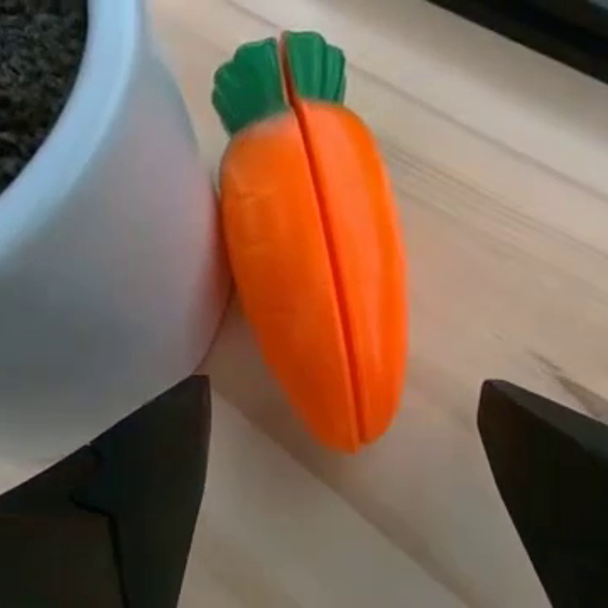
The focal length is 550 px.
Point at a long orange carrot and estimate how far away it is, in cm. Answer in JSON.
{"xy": [311, 225], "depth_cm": 10.3}
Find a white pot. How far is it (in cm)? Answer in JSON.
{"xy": [7, 348], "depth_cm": 7.1}
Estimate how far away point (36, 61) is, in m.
0.081
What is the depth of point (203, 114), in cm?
16.7
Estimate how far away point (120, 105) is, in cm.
7.1
